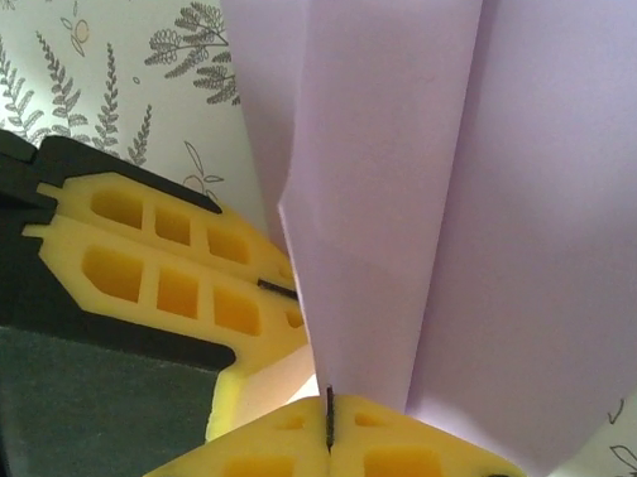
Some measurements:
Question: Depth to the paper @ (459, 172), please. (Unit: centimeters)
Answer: 10.1 centimeters or so.

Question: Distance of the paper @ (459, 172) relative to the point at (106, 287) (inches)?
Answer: 2.8 inches or so.

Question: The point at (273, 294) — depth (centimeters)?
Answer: Depth: 10.4 centimeters.

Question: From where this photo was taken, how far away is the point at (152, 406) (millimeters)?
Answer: About 80 millimeters.

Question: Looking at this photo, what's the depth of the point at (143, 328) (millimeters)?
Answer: Maybe 77 millimeters.

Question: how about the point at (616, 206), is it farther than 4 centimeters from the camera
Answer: yes

